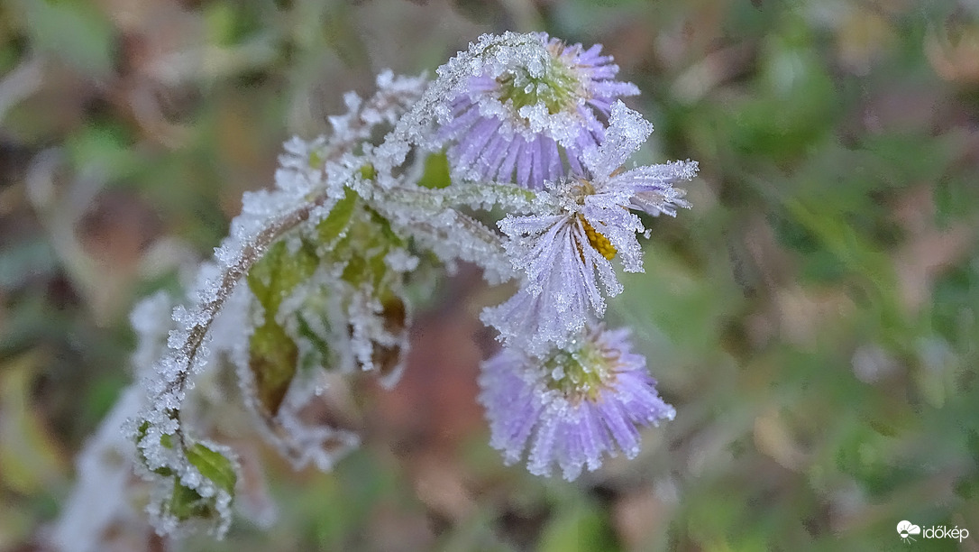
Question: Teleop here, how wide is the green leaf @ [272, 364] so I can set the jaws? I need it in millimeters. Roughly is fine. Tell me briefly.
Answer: Just about 6 mm.

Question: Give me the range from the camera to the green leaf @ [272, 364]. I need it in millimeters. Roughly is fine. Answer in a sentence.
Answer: The green leaf @ [272, 364] sits about 155 mm away.

